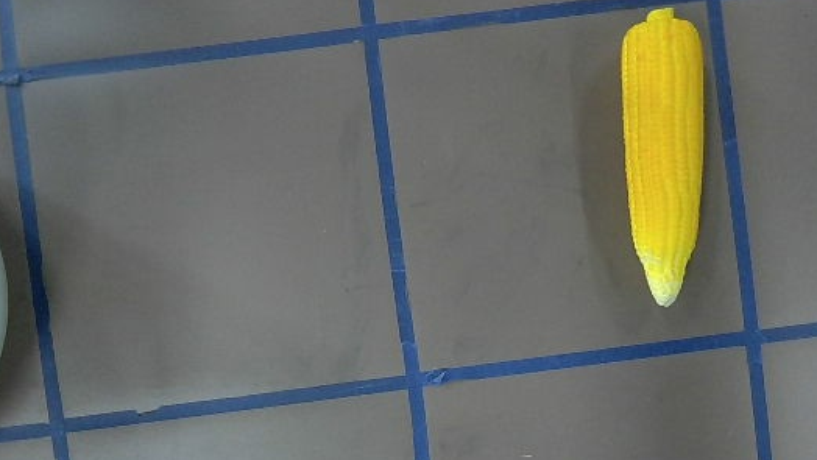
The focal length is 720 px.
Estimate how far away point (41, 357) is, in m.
0.488
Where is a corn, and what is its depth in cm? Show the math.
Location: (660, 50)
Edges: (661, 10), (661, 304)
Size in pixels = 304 - 10 = 294 px
Physical size ≈ 18.7 cm
Distance from the camera = focal length · physical size / size in pixels = 720 · 18.7 / 294 = 45.8 cm
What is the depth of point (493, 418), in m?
0.497
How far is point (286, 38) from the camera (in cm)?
48.6
